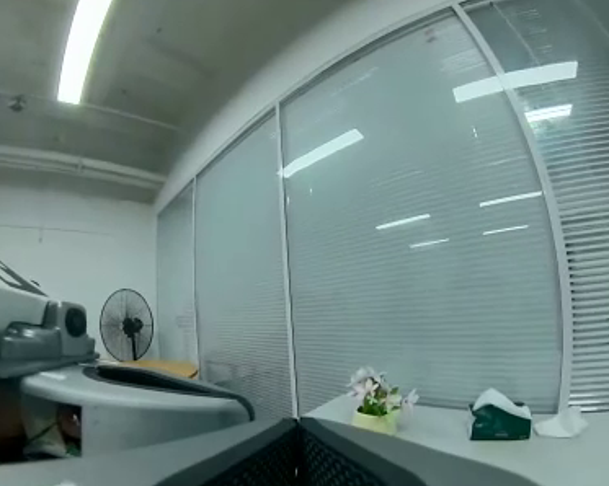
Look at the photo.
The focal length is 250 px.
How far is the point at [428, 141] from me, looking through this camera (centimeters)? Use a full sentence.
Along the camera's viewing axis, the point at [428, 141] is 85.5 centimeters out.
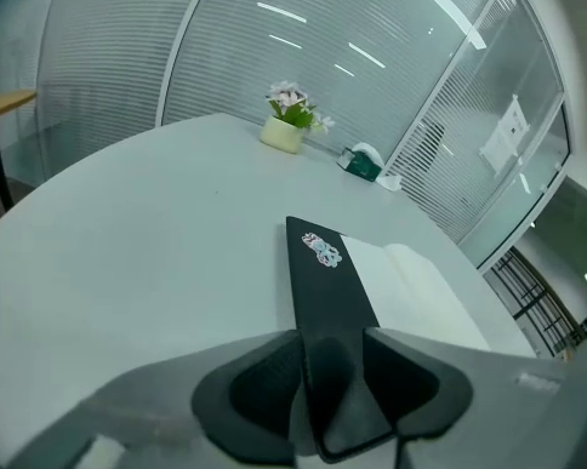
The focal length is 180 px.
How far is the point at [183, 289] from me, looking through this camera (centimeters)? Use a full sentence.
Along the camera's viewing axis, the point at [183, 289] is 12.3 centimeters out.
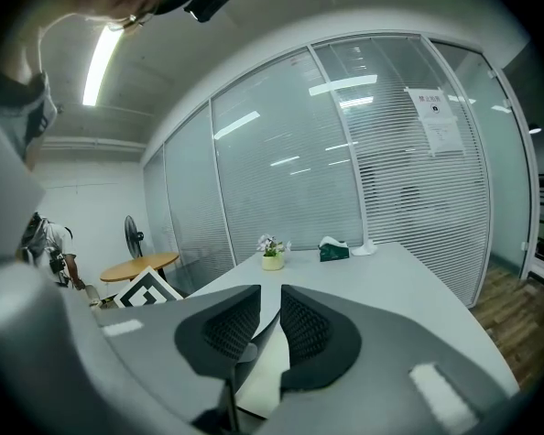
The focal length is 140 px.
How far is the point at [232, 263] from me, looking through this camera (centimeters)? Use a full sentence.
Along the camera's viewing axis, the point at [232, 263] is 124.9 centimeters out.
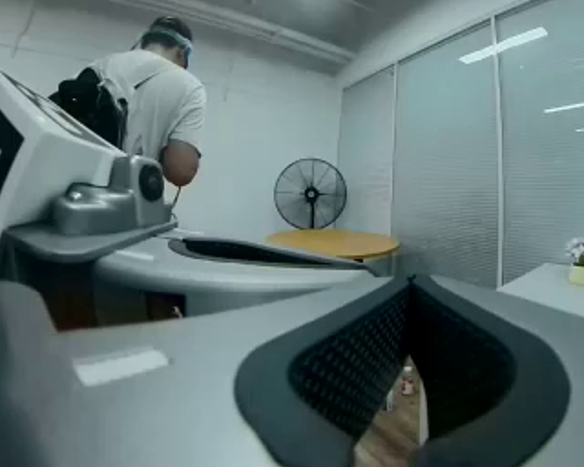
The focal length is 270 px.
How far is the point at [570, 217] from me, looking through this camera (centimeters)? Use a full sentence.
Along the camera's viewing axis, the point at [570, 217] is 90.0 centimeters out.
